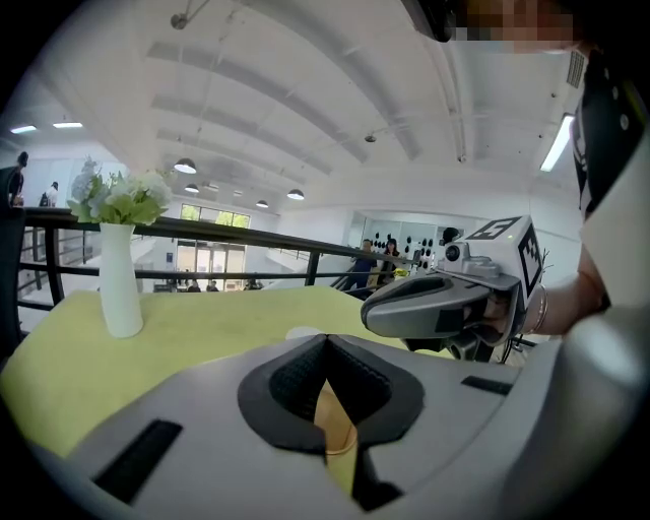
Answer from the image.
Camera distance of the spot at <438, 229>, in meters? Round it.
Close to 4.34 m.
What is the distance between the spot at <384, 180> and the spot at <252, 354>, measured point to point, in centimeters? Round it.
I'd say 468 cm.
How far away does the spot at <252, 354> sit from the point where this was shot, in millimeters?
It's 67 mm away.
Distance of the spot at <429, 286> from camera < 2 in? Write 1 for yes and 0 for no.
0
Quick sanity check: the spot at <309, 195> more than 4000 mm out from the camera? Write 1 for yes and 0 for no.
1
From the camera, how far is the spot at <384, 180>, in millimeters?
Depth: 3815 mm.
